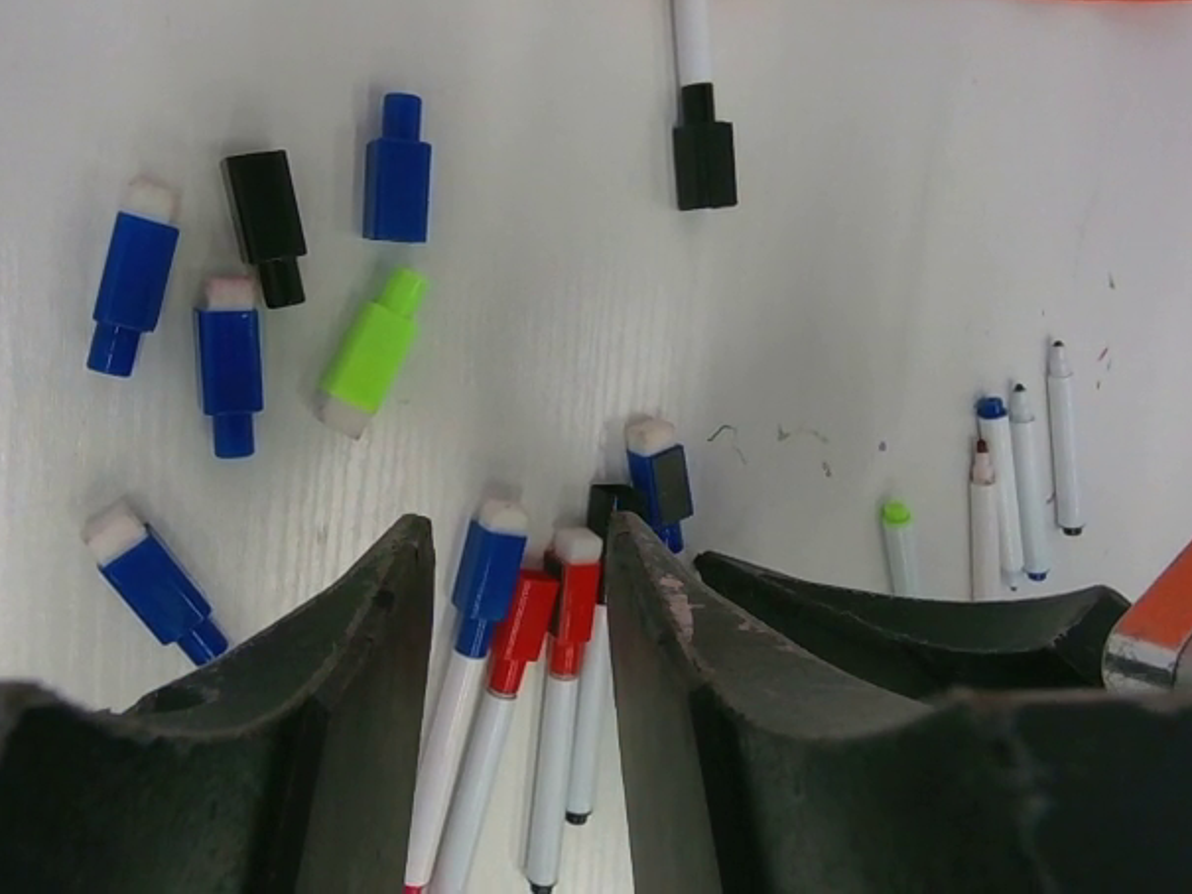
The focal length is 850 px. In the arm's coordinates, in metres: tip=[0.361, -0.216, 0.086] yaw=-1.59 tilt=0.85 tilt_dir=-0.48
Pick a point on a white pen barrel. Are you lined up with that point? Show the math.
White pen barrel: pixel (471, 794)
Going straight down, the gripper lands at: (389, 458)
Error right in the picture ≈ 0.021 m
Error up in the picture ≈ -0.098 m
Picture right, in the arm's axes = (cos(yaw), sin(yaw)) = (cos(-1.59), sin(-1.59)) = (-0.019, -1.000)
Picture up, in the arm's axes = (-sin(yaw), cos(yaw)) = (1.000, -0.019)
Move = error right * picture right + error up * picture up = 0.021 * (-0.019, -1.000) + (-0.098) * (1.000, -0.019) = (-0.098, -0.019) m
Goal = tip + move = (0.361, -0.216) + (-0.098, -0.019) = (0.263, -0.235) m
Length of the move = sqrt((-0.098)^2 + (-0.019)^2) = 0.100 m
Lined up (within 0.02 m)? 0.100 >= 0.02, so no
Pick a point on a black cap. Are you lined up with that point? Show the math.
Black cap: pixel (257, 174)
Going straight down, the gripper lands at: (389, 458)
Error right in the picture ≈ -0.031 m
Error up in the picture ≈ 0.066 m
Picture right, in the arm's axes = (cos(yaw), sin(yaw)) = (cos(-1.59), sin(-1.59)) = (-0.019, -1.000)
Picture up, in the arm's axes = (-sin(yaw), cos(yaw)) = (1.000, -0.019)
Move = error right * picture right + error up * picture up = -0.031 * (-0.019, -1.000) + 0.066 * (1.000, -0.019) = (0.067, 0.030) m
Goal = tip + move = (0.361, -0.216) + (0.067, 0.030) = (0.428, -0.186) m
Length of the move = sqrt(0.067^2 + 0.030^2) = 0.073 m
Lined up (within 0.02 m)? 0.073 >= 0.02, so no
